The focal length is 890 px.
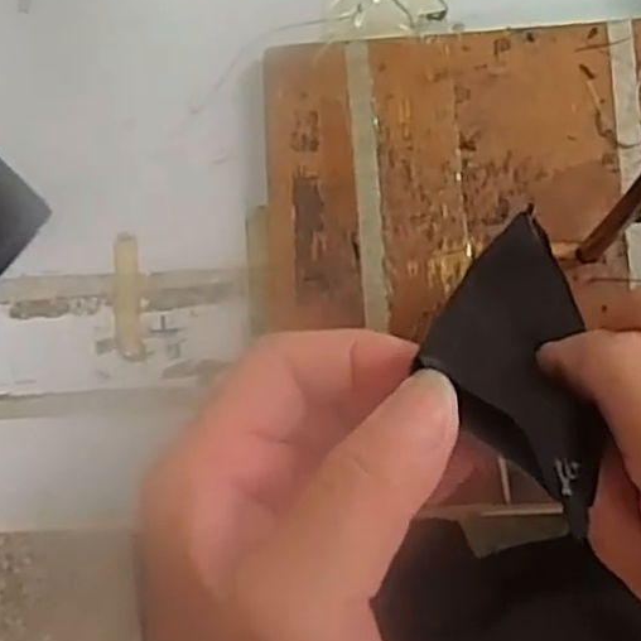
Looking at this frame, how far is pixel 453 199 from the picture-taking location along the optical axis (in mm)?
332

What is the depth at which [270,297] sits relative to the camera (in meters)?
0.344

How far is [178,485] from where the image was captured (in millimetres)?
187

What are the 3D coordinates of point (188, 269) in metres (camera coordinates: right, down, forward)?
(-0.052, -0.022, 0.357)

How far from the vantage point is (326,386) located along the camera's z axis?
20.6cm

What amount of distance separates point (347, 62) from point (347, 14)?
2.6cm

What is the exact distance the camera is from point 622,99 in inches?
12.76

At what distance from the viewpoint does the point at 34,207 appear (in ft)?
1.200

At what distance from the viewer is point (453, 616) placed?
35.3 cm

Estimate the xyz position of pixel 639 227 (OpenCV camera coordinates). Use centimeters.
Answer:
(11.8, -3.5, 32.3)

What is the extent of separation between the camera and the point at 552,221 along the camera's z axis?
32.8cm

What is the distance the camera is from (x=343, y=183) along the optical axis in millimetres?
337

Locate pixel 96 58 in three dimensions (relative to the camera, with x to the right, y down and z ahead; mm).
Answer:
(-94, -111, 369)

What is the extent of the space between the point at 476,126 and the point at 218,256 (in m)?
0.113
